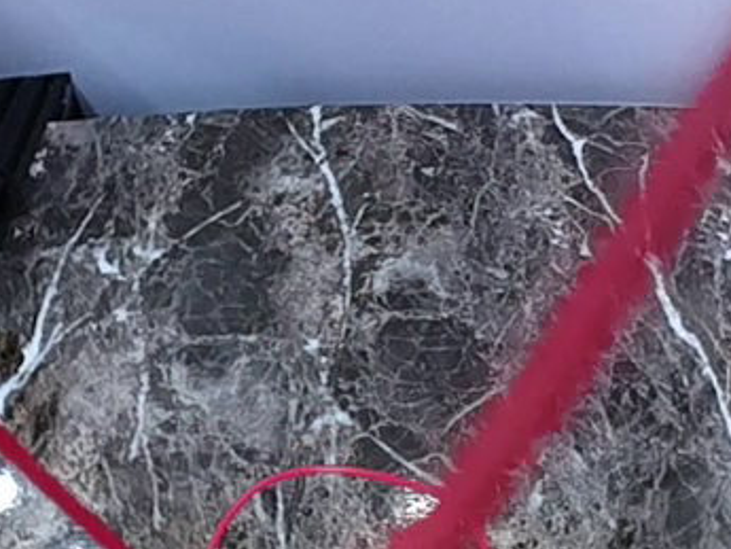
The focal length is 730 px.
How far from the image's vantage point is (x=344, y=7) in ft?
1.548

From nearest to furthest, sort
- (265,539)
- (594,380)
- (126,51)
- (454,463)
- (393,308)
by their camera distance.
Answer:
(265,539)
(454,463)
(594,380)
(393,308)
(126,51)

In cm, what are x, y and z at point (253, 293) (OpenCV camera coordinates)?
(-5.9, 1.0, 38.2)

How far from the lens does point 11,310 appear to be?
0.373 metres

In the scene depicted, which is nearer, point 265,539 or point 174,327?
point 265,539

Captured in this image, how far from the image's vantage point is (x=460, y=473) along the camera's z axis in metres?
0.320

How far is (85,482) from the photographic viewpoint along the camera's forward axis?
1.028 feet

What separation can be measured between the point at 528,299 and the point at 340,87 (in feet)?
0.772

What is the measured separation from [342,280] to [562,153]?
171 mm

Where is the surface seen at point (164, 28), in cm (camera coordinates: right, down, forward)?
(-14.0, -17.5, 48.1)

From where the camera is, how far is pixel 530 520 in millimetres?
306

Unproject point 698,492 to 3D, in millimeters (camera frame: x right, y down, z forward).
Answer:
(159, 102, 311)

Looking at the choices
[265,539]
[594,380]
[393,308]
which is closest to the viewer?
[265,539]

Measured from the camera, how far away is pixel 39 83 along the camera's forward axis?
501mm

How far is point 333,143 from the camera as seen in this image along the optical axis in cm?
45.2

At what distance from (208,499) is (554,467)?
0.519 ft

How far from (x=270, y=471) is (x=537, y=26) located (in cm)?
35.3

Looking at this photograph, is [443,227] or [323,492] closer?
[323,492]

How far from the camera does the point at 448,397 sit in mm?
345

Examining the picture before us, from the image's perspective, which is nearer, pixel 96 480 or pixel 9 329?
pixel 96 480

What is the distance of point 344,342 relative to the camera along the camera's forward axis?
1.193 ft

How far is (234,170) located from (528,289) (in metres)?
0.190

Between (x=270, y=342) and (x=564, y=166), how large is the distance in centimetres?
21.4
